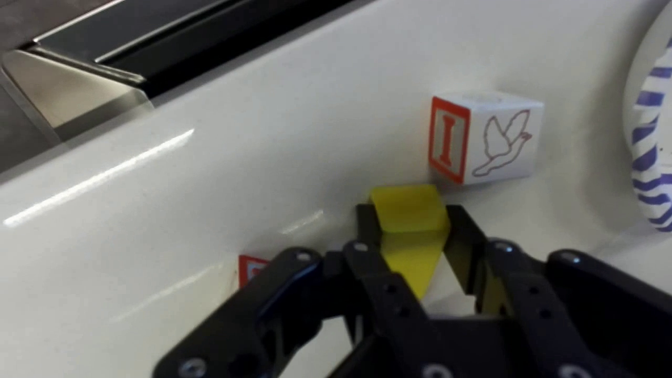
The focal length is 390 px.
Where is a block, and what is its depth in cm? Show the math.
Position in the image: (486, 122)
Endpoints: (430, 134), (538, 141)
Size in the image = √((538 - 430)² + (141 - 134)²) = 108 px
True size ≈ 4.1 cm
Depth = focal length · true size / size in the image = 390 · 4.1 / 108 = 14.8 cm
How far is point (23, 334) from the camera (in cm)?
15.8
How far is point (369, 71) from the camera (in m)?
0.150
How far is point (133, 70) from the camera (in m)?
0.169
